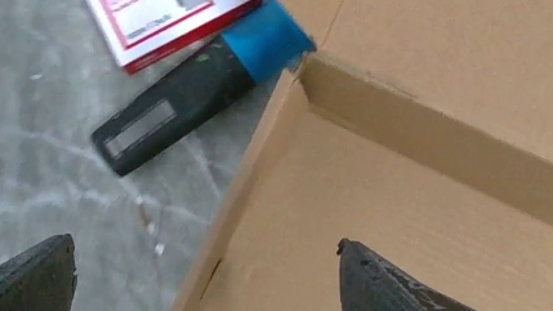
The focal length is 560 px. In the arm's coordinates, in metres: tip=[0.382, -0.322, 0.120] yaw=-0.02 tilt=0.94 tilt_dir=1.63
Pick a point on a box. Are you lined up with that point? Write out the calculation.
Box: at (166, 3)
Where the gripper would land if it went straight down: (236, 231)
Gap right in the image ≈ -0.030 m
Gap up in the image ≈ 0.097 m
Image right, in the arm's axes = (cos(yaw), sin(yaw)) = (cos(-0.02), sin(-0.02)) = (1.000, -0.020)
Image up, in the arm's axes = (-sin(yaw), cos(yaw)) = (0.020, 1.000)
Move = gap right × image right + gap up × image up = -0.030 × (1.000, -0.020) + 0.097 × (0.020, 1.000) = (-0.028, 0.098) m
New position = tip + move = (0.382, -0.322) + (-0.028, 0.098) = (0.354, -0.224) m
Distance to move = √((-0.028)² + 0.098²) = 0.102 m
Lined up (within 0.02 m)? 0.102 ≥ 0.02, so no
